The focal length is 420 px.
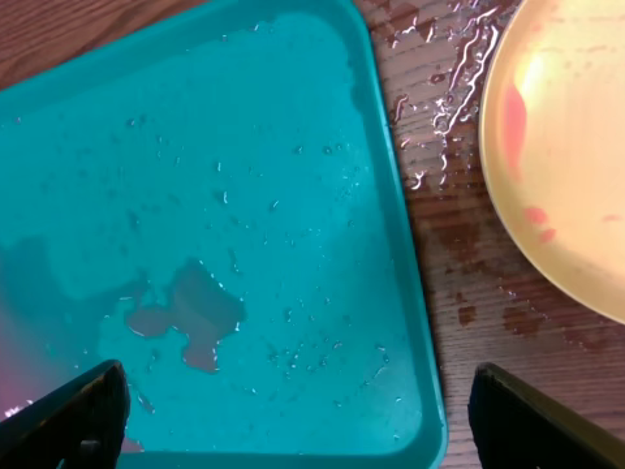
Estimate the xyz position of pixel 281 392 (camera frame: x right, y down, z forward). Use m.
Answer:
(-0.020, 0.105, 0.281)

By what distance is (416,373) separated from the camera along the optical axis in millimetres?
250

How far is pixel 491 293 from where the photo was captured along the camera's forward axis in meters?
0.23

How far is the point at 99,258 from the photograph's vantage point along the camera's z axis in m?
0.30

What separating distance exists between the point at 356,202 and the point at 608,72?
0.13 metres

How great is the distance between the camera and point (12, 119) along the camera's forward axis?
11.97 inches

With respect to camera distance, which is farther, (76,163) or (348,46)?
(76,163)

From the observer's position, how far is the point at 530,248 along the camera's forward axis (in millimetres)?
203

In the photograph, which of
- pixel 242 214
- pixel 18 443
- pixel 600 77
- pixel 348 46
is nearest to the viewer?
pixel 18 443

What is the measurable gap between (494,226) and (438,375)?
0.09 m

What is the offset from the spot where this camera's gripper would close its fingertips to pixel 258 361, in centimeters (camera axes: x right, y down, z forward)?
(-3.2, 5.0, 18.6)

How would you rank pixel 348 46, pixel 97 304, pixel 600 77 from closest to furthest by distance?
pixel 600 77, pixel 348 46, pixel 97 304

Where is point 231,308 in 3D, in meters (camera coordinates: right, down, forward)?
(-0.054, 0.049, 0.279)

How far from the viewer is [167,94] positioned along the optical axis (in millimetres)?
263

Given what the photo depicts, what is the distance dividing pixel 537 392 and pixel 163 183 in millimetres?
250

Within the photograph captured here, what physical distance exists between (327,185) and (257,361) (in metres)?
0.13

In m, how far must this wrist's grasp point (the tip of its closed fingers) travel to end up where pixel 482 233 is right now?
0.17

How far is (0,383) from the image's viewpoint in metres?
0.37

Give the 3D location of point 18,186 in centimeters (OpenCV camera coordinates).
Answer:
(-22.6, -3.7, 31.5)

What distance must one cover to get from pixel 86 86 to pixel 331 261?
20.3 centimetres

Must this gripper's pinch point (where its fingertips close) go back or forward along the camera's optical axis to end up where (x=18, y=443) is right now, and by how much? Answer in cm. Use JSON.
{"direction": "back", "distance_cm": 3.6}

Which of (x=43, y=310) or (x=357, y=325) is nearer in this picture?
(x=357, y=325)

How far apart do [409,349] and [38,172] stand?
11.45 inches

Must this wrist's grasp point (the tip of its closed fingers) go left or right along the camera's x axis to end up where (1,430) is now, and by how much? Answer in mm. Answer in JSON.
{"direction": "left", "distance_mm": 43}

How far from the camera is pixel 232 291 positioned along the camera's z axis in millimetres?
276

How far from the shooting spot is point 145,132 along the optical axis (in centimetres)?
27.3

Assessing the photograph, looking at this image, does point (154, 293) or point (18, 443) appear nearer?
point (18, 443)
